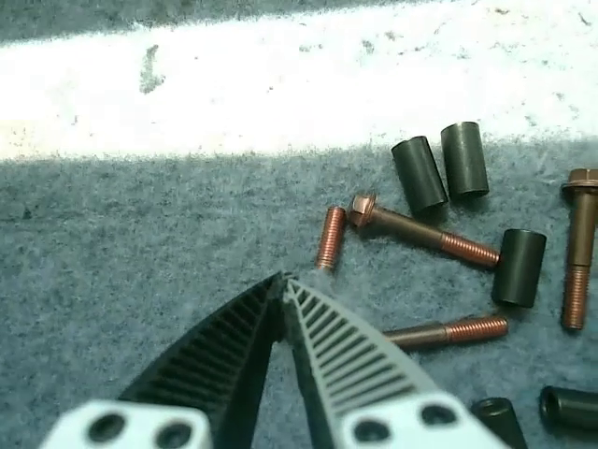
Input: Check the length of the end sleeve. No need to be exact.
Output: About 3 cm
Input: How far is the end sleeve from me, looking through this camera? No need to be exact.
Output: About 19 cm
